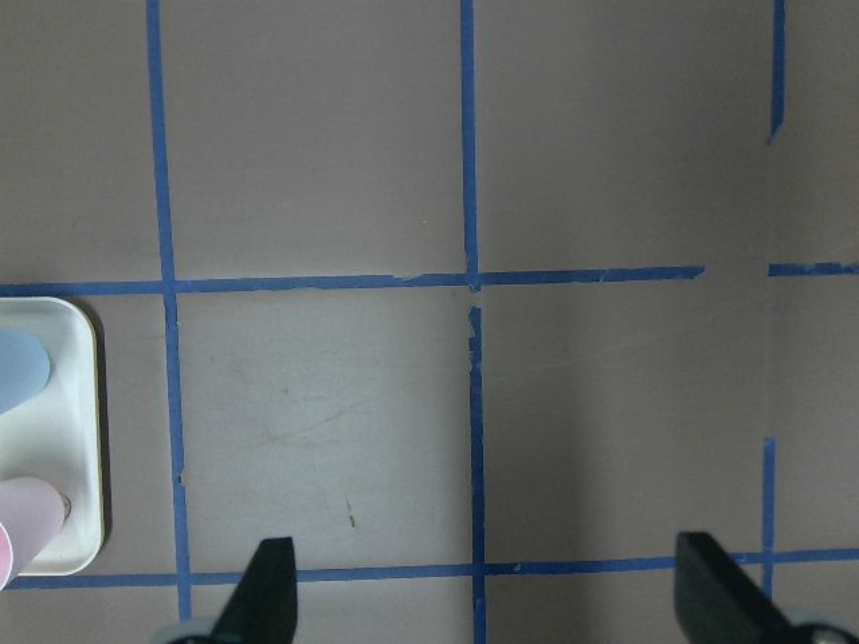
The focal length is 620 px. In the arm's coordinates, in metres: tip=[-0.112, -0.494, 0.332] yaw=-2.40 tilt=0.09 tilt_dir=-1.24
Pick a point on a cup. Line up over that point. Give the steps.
Cup: pixel (24, 365)
Going straight down, the gripper lands at: (438, 382)
Offset right in the image ≈ -0.302 m
Offset up in the image ≈ 0.026 m
Image right, in the arm's axes = (cos(yaw), sin(yaw)) = (cos(-2.40), sin(-2.40)) = (-0.737, -0.675)
Image up, in the arm's axes = (-sin(yaw), cos(yaw)) = (0.675, -0.737)
Move = offset right · image right + offset up · image up = -0.302 · (-0.737, -0.675) + 0.026 · (0.675, -0.737) = (0.240, 0.185) m
Goal = tip + move = (-0.112, -0.494) + (0.240, 0.185) = (0.128, -0.309) m
Length of the move = √(0.240² + 0.185²) = 0.303 m
Lined up to begin with (within 0.02 m)? 0.303 ≥ 0.02, so no
